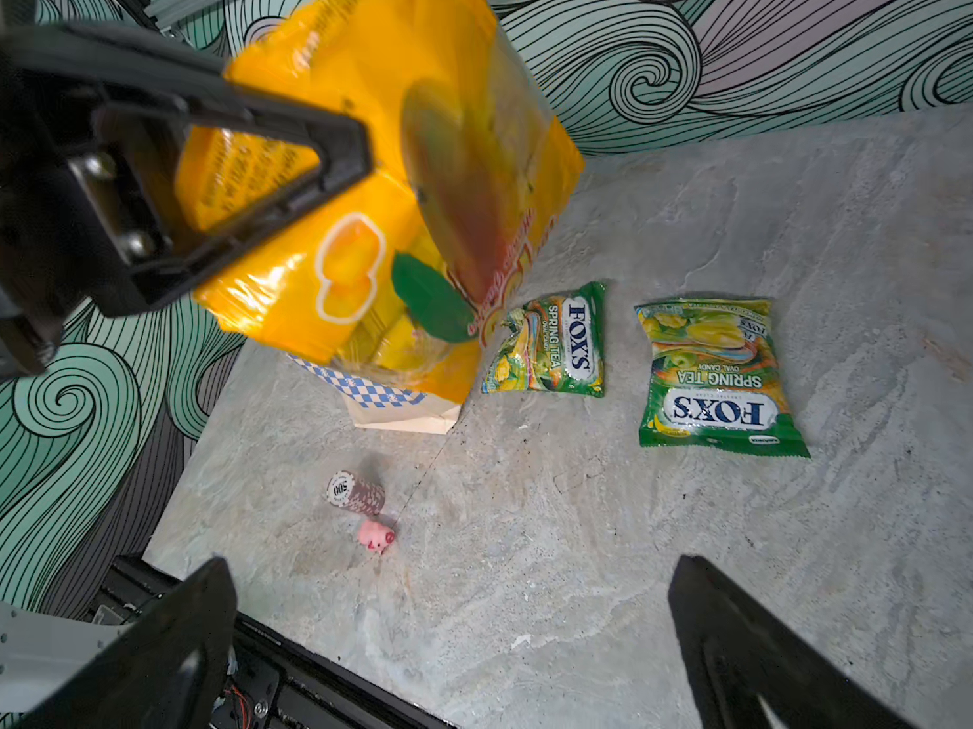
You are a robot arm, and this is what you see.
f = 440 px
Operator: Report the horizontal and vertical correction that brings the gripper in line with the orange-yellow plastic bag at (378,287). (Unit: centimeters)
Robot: left by 2; up by 3
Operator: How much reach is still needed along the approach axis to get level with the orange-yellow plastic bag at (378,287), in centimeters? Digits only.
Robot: 8
